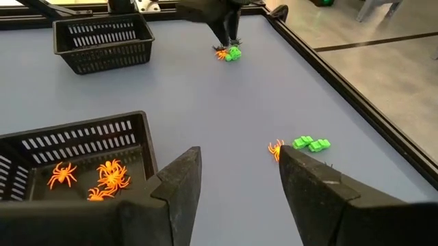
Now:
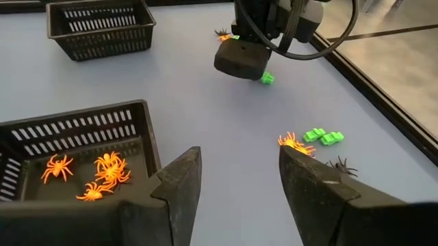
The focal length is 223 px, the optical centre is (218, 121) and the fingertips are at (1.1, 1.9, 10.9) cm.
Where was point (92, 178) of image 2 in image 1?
[94, 184]
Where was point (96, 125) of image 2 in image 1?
[98, 134]
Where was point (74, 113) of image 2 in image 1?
[79, 123]
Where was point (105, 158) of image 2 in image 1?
[106, 165]
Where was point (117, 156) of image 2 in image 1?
[118, 164]
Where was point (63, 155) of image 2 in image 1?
[68, 163]
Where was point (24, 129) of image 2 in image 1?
[33, 139]
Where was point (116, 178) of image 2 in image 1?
[116, 184]
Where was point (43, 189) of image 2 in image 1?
[49, 194]
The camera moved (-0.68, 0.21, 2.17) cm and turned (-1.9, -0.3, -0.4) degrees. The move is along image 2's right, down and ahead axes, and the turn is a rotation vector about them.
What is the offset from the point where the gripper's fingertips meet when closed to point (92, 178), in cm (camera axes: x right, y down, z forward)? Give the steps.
In image 1: (94, 184)
Lens distortion: small
With the camera's turn undone = (94, 184) rotated by (1.9, 0.3, 0.4) degrees = (96, 175)
Parallax in x = 96 - 92 = 4 px, too small to triangulate
Depth by eye ≈ 24.1 cm
Right of the camera ≈ -13.8 cm
Down from the camera ≈ 6.2 cm
From the fingertips = (right, down, depth) - fingertips = (-13.8, 6.2, 24.1) - (1.1, 1.9, 10.9) = (-14.9, 4.3, 13.2) cm
Between the fingers? no
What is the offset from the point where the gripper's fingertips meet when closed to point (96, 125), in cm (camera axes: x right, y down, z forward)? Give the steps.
In image 1: (98, 134)
Lens distortion: small
With the camera's turn undone = (98, 134) rotated by (1.9, 0.3, 0.4) degrees = (100, 126)
Parallax in x = 100 - 96 = 4 px, too small to triangulate
Depth by eye ≈ 24.8 cm
Right of the camera = (x - centre x) × depth / focal length = (96 - 218) × 24.8 / 223 = -13.6 cm
Down from the camera = (y - centre y) × depth / focal length = (125 - 121) × 24.8 / 223 = 0.4 cm
From the fingertips = (right, down, depth) - fingertips = (-13.6, 0.4, 24.8) - (1.1, 1.9, 10.9) = (-14.7, -1.5, 13.9) cm
Between the fingers? no
